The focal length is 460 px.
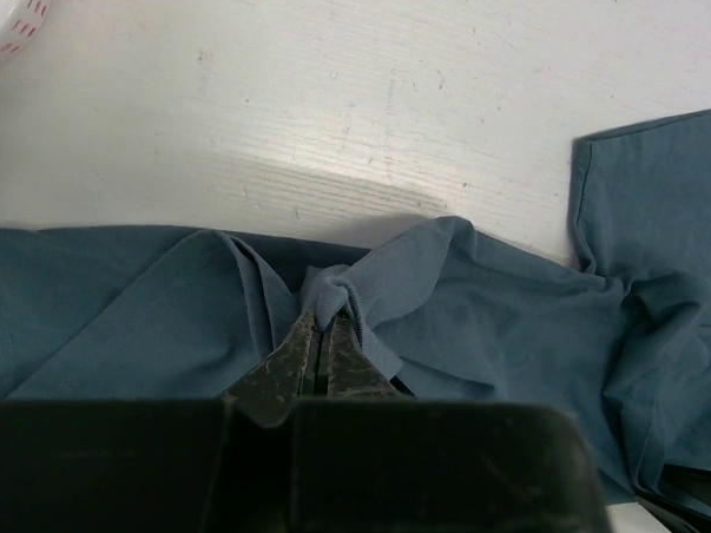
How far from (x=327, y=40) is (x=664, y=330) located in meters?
0.31

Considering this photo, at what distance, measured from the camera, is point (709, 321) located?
1.218 feet

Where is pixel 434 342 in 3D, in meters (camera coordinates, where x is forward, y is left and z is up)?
(0.293, -0.050, -0.048)

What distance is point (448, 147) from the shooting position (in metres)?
0.29

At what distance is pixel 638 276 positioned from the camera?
0.34 meters

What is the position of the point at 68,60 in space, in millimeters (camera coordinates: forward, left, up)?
(229, 145, 104)

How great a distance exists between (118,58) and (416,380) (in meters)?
0.25

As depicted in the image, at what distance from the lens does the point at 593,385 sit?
0.35m

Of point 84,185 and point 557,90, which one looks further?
point 557,90

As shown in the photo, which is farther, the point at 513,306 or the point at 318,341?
the point at 513,306

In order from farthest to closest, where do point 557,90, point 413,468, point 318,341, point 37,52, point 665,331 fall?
1. point 665,331
2. point 557,90
3. point 37,52
4. point 318,341
5. point 413,468

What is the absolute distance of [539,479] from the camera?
0.03 metres

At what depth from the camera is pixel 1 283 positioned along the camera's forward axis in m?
0.23

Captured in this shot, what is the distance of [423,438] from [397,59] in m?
0.28

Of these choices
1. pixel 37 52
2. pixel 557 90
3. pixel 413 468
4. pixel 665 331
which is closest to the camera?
pixel 413 468

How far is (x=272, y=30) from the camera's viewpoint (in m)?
0.25

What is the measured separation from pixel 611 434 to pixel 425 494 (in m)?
0.39

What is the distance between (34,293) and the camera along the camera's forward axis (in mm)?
240

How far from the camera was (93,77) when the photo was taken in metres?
0.23

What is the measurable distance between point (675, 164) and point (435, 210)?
19.5 centimetres

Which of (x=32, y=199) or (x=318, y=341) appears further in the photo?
(x=32, y=199)

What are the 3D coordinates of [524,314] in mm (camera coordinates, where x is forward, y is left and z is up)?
(319, -115, -33)

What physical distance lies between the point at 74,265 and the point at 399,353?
0.622 ft
